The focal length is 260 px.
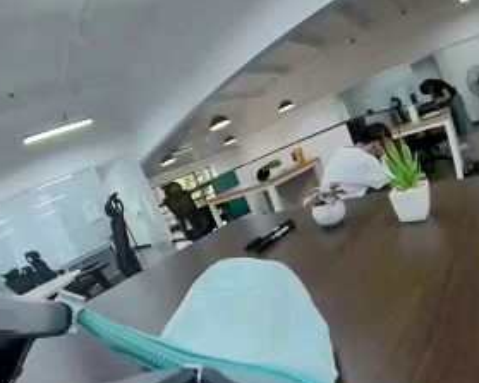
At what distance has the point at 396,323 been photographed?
179 millimetres

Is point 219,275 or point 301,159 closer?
point 219,275

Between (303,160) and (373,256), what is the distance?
101.18 inches

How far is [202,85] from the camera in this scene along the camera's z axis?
370.9cm

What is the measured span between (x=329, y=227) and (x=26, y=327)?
0.47 metres

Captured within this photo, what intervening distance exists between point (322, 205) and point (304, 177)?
8.433 ft

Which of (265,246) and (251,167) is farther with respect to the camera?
(251,167)

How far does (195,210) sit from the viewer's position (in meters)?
3.23

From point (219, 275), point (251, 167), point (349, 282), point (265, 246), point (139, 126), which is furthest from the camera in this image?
point (139, 126)

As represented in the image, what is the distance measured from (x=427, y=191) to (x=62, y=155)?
18.536ft

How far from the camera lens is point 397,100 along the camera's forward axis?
3.55m

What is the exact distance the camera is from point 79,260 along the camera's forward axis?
163.16 inches

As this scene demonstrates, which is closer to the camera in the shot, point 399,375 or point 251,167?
point 399,375

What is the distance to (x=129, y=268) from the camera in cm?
184.3

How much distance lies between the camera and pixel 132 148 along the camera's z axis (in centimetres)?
547.9

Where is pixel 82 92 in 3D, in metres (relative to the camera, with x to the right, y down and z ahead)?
(-2.683, -1.882, 4.080)

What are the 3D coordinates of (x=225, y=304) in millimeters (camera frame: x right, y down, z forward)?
(-10, 97, 208)

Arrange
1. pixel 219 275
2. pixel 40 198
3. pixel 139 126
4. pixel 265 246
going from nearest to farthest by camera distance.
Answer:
pixel 219 275 → pixel 265 246 → pixel 40 198 → pixel 139 126

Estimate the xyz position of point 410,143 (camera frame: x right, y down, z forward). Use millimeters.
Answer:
(2380, -732, 3403)

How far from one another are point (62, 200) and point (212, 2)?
166.00 inches

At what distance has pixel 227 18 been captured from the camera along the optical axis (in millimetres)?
3042

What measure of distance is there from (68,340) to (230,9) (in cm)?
361.3

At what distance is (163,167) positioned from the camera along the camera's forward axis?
5821 mm
